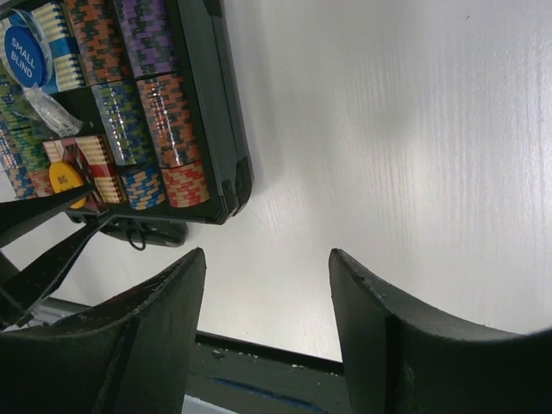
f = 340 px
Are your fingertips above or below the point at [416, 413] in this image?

above

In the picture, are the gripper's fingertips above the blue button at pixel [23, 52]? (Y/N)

N

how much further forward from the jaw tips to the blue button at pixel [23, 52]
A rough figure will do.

20 cm

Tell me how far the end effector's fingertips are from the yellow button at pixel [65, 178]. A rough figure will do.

27 cm

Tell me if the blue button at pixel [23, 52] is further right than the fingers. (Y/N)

N

